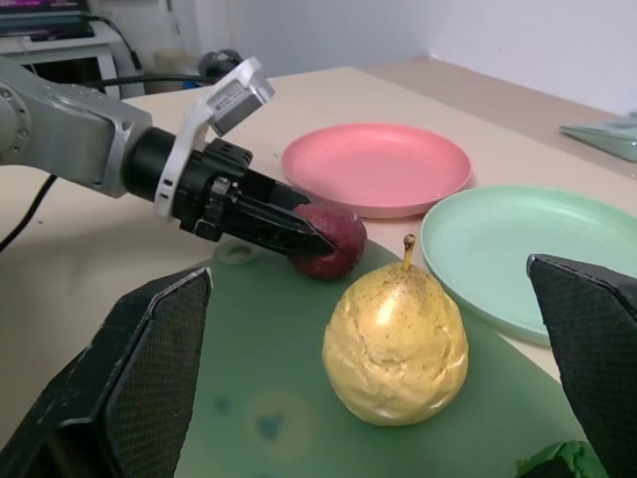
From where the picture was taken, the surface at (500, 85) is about 785 mm away.
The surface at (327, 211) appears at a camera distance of 316 mm.
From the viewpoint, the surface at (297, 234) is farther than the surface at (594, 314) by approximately 219 mm.
